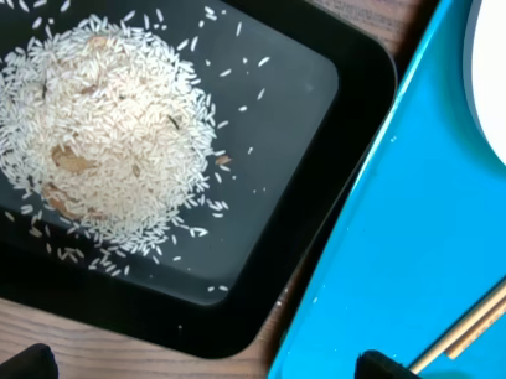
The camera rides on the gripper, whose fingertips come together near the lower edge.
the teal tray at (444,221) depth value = 257 mm
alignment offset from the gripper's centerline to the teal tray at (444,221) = 153 mm to the right, then 39 mm down
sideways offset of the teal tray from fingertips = 153 mm to the right
